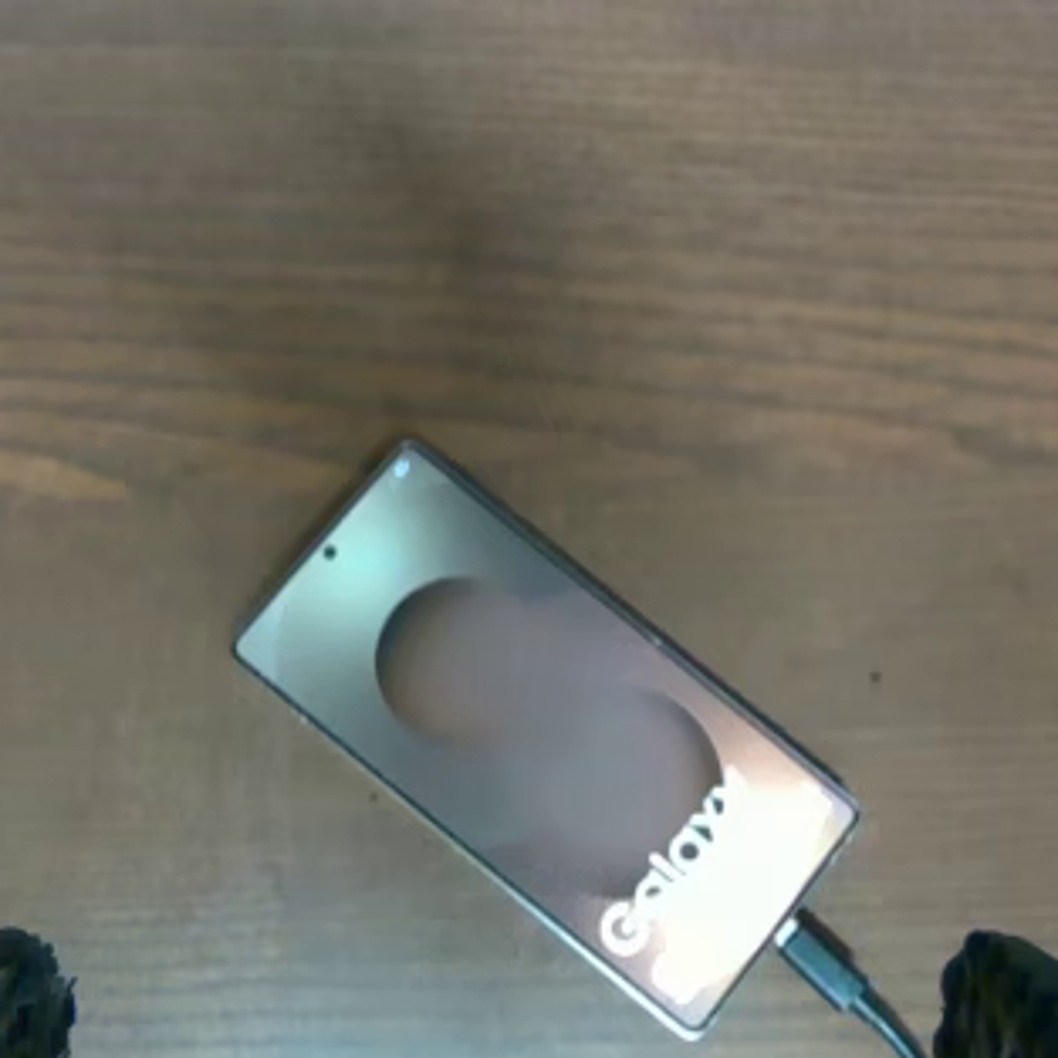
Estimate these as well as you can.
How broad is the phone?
About 7.8 cm
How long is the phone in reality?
About 16.1 cm
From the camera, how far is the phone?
About 29.3 cm
